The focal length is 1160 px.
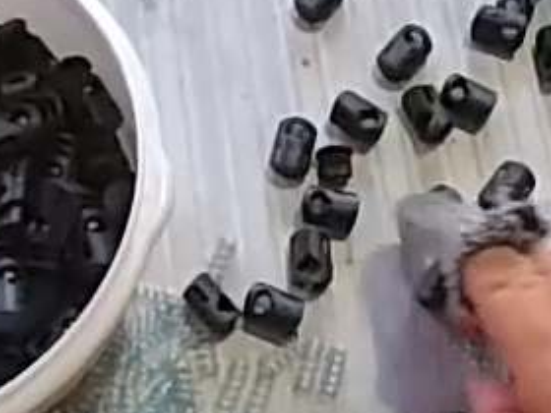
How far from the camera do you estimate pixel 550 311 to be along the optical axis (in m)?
0.324

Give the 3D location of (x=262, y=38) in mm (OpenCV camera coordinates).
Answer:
(-5, -62, 427)

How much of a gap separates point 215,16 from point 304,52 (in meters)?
0.036

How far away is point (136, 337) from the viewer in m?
0.384

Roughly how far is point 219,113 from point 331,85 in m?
0.042

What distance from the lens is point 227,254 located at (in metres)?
0.397

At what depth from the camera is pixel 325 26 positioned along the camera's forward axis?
1.405 feet

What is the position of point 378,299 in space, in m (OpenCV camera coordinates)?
(0.035, 0.032, 0.394)

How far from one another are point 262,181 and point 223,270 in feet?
0.117

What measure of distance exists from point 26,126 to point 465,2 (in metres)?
0.176

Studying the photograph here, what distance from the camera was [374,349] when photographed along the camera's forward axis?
0.388m

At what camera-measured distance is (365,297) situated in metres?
0.394

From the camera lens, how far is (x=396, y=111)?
417mm

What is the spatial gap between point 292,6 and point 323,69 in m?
0.028

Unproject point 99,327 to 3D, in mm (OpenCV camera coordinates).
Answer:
(-48, 33, 318)

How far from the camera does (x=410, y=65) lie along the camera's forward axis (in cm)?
41.9

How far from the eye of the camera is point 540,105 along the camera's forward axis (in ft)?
1.382

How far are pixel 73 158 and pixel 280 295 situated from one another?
8.5 centimetres
